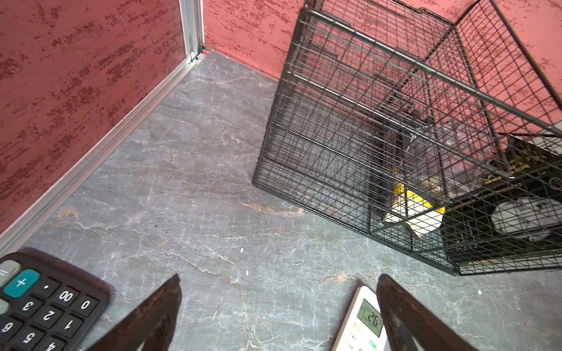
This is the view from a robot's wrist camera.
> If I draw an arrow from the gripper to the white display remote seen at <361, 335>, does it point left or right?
Right.
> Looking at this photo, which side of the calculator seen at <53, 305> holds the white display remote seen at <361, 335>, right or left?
Right.
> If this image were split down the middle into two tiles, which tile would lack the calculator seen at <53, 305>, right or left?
Right.
